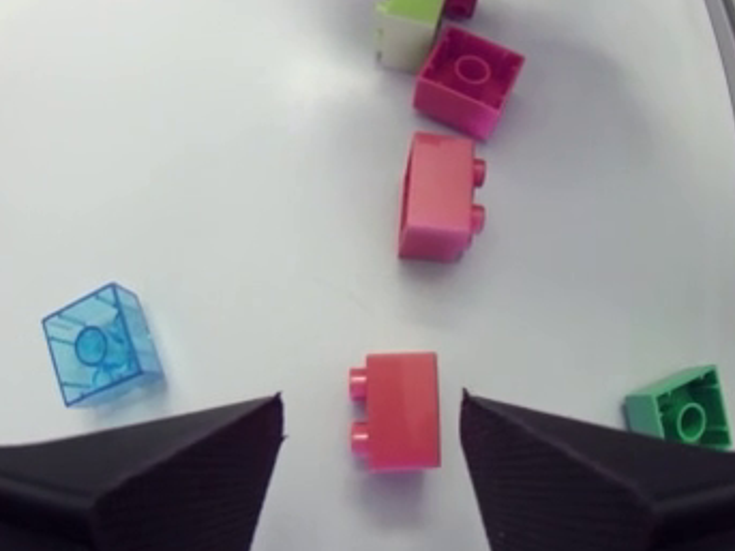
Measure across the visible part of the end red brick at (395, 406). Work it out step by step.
True span ~ 3.2 cm
Endpoints: (395, 354), (395, 470)
Apparent span = 470 - 354 = 116 px
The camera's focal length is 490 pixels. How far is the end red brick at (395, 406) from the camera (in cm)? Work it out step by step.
Depth = focal length * true span / apparent span = 490 * 3.2 / 116 = 13.5 cm
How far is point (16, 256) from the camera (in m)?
0.16
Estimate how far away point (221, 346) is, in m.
0.16
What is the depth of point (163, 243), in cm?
16.6
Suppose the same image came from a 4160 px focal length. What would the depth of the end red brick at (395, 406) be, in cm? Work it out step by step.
Depth = focal length * true span / apparent span = 4160 * 3.2 / 116 = 114.8 cm
